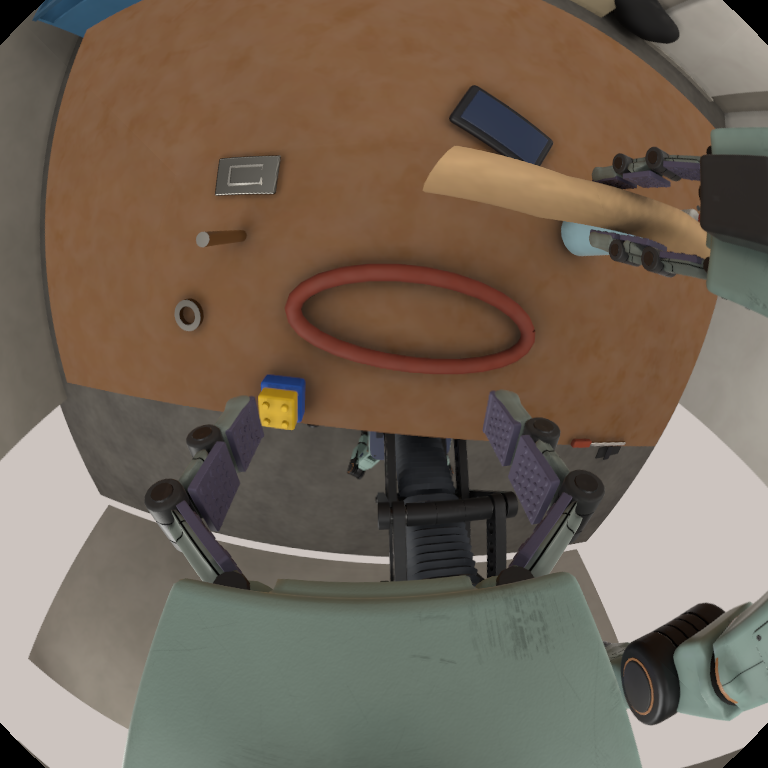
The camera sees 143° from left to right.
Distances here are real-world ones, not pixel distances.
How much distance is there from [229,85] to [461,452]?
2.844 ft

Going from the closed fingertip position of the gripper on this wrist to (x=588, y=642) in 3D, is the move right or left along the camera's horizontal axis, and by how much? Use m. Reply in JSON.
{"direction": "right", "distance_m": 0.038}

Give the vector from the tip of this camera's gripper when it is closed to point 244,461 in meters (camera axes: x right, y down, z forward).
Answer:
(-0.053, 0.019, -0.022)

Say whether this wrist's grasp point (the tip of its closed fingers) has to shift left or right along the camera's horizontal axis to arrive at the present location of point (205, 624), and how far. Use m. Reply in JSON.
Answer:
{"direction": "left", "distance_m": 0.024}

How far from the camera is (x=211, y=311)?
37.5 cm

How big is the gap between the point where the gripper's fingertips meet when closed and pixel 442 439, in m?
0.895

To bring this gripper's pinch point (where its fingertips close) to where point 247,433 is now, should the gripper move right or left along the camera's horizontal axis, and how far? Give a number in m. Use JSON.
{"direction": "left", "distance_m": 0.053}

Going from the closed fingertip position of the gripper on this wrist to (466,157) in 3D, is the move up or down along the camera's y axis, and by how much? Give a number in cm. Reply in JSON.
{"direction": "up", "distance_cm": 13.6}

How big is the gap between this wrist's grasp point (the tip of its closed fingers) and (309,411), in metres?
0.333

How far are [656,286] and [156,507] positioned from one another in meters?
0.649

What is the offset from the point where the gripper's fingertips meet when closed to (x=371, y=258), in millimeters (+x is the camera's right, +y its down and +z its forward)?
(-10, -167, 216)

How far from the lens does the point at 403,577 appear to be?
0.460 meters

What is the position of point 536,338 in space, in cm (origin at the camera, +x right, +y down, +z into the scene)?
(22.3, -6.7, 41.0)

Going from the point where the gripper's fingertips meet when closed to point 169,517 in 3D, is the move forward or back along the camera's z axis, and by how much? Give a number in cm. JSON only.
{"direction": "back", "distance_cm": 6.8}

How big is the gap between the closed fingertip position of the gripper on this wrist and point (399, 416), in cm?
32.7

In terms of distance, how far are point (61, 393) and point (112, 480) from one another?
79.4 centimetres

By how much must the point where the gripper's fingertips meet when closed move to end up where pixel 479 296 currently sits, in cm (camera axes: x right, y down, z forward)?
(12.5, -12.3, 22.3)

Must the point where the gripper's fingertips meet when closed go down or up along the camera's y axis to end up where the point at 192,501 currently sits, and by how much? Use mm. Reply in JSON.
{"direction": "down", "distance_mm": 27}

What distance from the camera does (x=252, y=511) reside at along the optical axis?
5.686 ft

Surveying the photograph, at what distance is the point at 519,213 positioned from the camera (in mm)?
329
